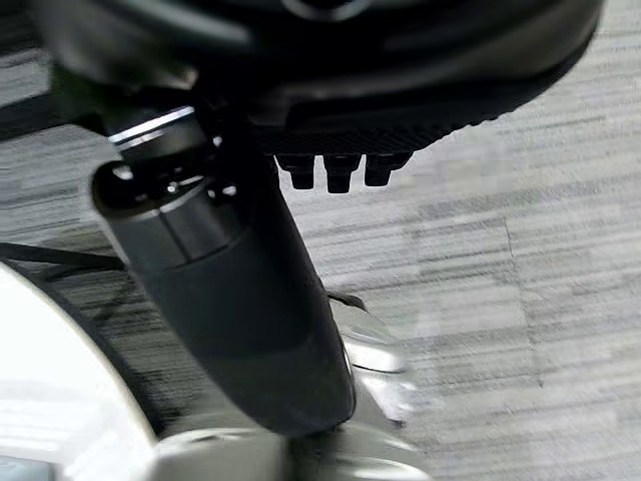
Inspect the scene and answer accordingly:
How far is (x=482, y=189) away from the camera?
63.5 cm

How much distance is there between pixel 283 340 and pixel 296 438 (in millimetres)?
38

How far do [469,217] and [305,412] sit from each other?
64.4cm

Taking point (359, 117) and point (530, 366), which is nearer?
point (359, 117)

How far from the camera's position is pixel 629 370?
57.8 cm

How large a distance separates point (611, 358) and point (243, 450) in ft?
2.607

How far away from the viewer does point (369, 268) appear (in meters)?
0.644

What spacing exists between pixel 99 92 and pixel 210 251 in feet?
0.107

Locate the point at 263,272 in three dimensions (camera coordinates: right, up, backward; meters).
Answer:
(-0.011, -0.004, -0.062)

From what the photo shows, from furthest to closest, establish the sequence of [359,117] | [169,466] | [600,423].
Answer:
[600,423]
[169,466]
[359,117]

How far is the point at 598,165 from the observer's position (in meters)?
0.616

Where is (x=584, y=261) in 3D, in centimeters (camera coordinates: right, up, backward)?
(53.3, -2.1, -60.2)

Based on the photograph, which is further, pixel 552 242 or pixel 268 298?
pixel 552 242

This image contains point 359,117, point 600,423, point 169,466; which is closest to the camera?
point 359,117

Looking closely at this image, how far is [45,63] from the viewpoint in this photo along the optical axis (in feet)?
2.527

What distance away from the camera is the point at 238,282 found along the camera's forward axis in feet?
0.199

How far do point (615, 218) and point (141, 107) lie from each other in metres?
0.836

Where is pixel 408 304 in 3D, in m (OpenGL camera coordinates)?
(0.187, -0.111, -0.628)

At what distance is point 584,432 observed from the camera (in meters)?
0.579

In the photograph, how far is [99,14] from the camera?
0.144ft

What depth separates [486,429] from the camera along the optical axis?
59.8 cm

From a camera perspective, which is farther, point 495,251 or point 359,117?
point 495,251

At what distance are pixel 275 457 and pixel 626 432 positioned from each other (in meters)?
0.834
